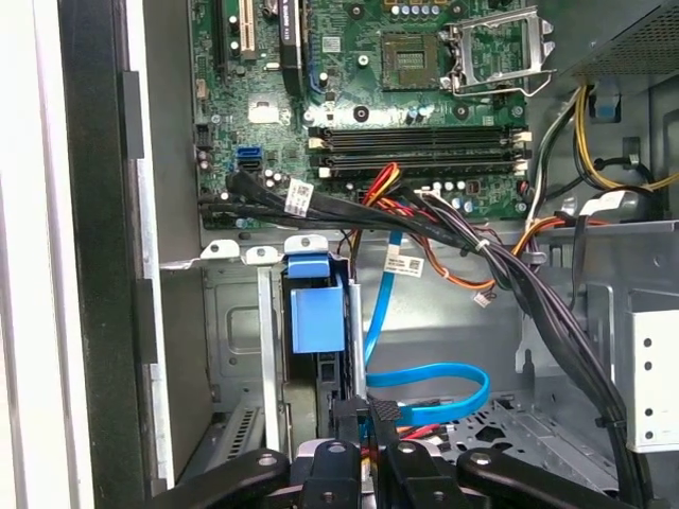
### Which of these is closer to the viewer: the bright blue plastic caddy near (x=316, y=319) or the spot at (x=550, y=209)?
bright blue plastic caddy near (x=316, y=319)

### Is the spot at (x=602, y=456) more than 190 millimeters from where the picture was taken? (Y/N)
Y

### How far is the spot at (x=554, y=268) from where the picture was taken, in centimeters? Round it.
27

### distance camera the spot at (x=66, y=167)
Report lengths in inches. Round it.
6

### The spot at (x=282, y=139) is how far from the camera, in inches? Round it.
12

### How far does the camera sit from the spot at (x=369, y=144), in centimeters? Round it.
30

